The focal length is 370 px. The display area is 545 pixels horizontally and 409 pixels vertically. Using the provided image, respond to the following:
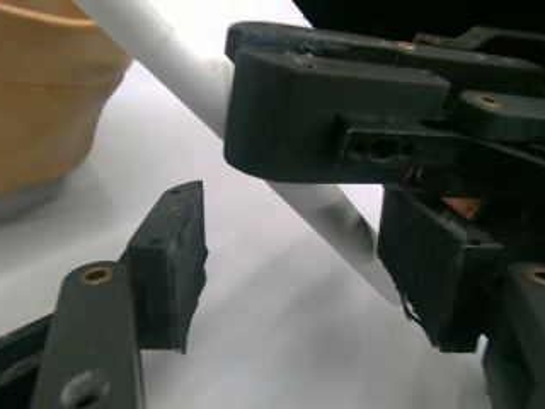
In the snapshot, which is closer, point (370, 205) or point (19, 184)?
point (19, 184)

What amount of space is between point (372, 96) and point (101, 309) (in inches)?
2.21

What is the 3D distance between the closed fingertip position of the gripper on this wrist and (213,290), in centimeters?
6.4

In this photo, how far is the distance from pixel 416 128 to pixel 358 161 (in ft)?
0.04

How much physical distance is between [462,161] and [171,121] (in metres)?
0.16

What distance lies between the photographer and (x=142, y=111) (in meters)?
0.19

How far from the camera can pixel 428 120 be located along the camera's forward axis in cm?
6.9

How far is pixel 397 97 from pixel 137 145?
0.14m

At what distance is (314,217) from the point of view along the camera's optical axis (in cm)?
10.1

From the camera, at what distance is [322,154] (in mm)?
72

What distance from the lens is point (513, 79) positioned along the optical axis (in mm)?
90

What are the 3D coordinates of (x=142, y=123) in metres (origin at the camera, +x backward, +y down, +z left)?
(-0.183, -0.041, 0.066)

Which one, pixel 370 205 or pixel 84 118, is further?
pixel 370 205

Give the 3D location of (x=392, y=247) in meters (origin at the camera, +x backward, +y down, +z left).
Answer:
(-0.086, 0.010, -0.027)

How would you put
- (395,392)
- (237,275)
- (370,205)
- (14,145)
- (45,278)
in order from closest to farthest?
1. (14,145)
2. (45,278)
3. (237,275)
4. (395,392)
5. (370,205)

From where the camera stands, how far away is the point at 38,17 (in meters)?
0.07

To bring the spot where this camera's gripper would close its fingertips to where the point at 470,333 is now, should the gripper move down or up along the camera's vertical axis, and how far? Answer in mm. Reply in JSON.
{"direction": "down", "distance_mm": 22}

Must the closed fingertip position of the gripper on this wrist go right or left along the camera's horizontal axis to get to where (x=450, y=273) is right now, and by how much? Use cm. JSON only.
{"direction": "right", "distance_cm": 2.7}

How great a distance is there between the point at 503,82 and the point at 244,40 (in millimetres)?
62

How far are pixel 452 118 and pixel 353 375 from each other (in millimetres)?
147

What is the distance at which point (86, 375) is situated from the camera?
4.8 cm

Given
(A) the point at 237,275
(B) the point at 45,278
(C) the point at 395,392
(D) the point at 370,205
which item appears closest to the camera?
(B) the point at 45,278

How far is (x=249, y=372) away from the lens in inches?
5.77

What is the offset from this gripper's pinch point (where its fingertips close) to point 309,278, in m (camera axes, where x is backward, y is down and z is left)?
(-0.087, 0.038, -0.015)

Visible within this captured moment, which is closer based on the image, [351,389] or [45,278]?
[45,278]

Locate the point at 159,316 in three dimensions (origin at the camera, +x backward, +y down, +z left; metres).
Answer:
(-0.071, 0.022, 0.022)

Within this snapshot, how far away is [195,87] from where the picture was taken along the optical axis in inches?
2.82
